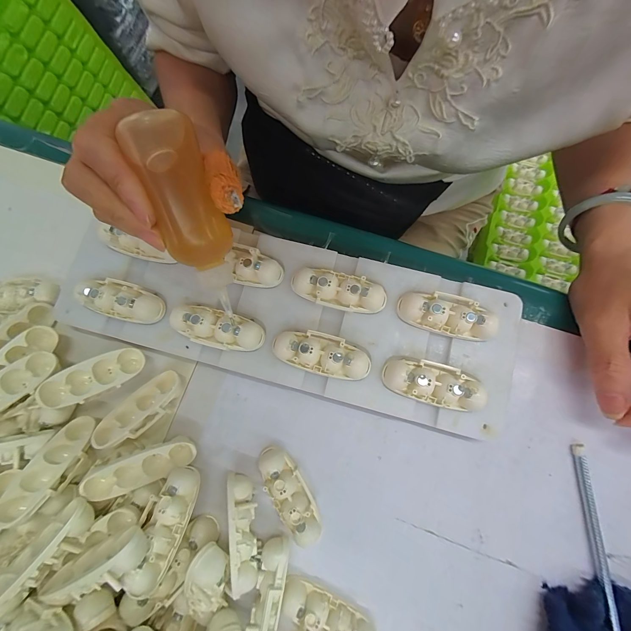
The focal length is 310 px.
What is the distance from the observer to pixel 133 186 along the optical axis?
0.15 metres

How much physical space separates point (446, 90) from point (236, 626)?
356mm

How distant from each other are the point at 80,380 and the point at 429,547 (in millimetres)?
257

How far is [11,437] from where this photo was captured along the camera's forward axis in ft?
0.68

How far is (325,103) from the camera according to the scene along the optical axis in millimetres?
229

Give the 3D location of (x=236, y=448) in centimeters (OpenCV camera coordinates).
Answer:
(-5.6, 9.3, 21.8)

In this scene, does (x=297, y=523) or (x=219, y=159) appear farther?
(x=297, y=523)

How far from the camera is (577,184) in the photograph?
28.4 cm

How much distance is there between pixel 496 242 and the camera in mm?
511

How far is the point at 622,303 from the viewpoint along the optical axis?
190 millimetres

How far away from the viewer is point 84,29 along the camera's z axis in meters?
0.78

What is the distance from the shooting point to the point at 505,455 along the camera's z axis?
21.0 cm

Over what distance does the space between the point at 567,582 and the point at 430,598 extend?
85 mm

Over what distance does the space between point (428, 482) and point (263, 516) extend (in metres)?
0.11

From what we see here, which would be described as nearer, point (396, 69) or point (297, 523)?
point (297, 523)

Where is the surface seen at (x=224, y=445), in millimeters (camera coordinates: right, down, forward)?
(-64, 92, 218)

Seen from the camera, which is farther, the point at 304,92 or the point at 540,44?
the point at 304,92

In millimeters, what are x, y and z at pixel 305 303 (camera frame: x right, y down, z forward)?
(-7, -8, 215)

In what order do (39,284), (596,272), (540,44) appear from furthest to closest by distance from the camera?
(39,284), (596,272), (540,44)

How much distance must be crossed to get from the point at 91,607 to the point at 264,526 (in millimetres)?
95

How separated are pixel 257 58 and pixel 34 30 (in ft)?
2.90

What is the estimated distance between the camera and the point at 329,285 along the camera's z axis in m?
0.20

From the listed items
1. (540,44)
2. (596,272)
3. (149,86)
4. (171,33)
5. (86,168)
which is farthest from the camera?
(149,86)
